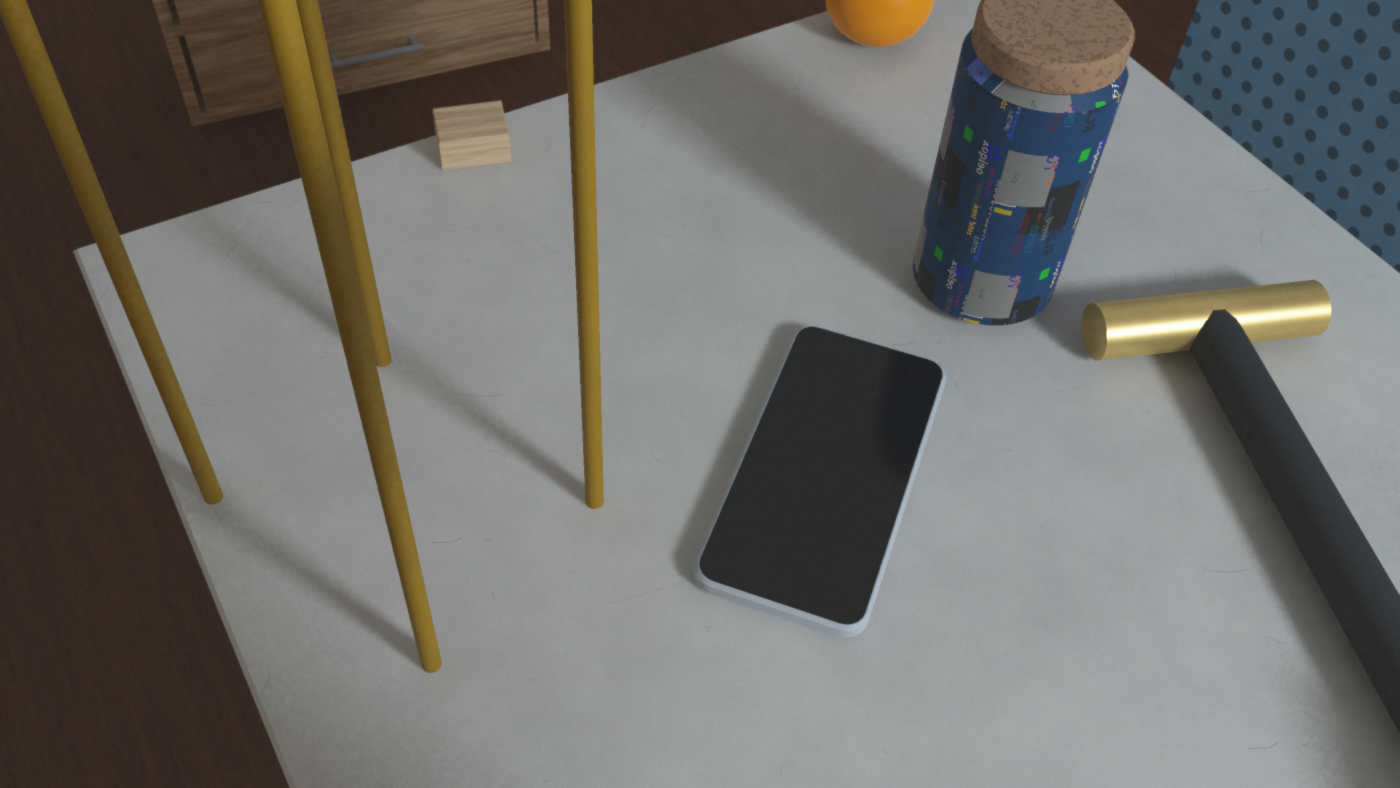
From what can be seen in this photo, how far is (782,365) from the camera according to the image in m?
0.600

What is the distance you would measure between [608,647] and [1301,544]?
284 millimetres

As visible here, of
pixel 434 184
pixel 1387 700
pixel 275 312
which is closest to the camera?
pixel 1387 700

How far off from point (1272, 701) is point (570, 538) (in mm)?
281

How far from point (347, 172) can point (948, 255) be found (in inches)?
10.45

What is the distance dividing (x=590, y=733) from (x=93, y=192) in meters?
0.251

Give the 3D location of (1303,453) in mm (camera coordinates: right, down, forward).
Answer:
(252, 25, 558)

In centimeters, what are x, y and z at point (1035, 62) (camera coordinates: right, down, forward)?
(13.0, -12.9, 51.8)

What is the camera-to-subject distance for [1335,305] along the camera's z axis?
651mm

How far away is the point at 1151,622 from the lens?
532mm

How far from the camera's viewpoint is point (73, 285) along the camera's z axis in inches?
68.73

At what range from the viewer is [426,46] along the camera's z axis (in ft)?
6.574

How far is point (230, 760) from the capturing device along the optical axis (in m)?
1.341

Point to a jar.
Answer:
(1019, 153)

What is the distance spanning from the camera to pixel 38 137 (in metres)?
1.928

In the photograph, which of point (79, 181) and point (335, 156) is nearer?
point (79, 181)

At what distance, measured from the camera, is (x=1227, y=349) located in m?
0.596

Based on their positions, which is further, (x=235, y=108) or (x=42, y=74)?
(x=235, y=108)

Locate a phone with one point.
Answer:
[822, 482]
